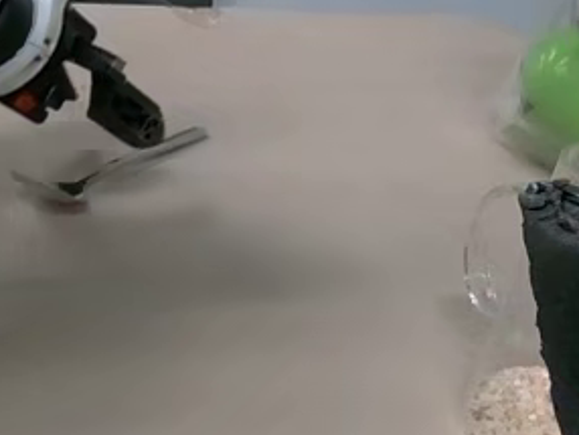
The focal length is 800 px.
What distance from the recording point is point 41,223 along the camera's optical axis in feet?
1.314

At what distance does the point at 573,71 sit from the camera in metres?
0.518

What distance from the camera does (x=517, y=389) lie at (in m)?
0.324

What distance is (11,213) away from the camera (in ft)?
1.318

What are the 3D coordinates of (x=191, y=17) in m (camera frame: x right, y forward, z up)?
(-0.094, 0.750, 0.192)

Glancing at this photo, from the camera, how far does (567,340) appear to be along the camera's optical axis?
94mm

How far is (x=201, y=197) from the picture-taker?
0.456 meters

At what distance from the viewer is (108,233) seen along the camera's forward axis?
1.335 feet

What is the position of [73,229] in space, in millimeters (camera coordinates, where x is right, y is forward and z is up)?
(-111, 404, -7)

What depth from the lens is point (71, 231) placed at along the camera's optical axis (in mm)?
401

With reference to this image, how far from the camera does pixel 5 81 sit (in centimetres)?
34.3
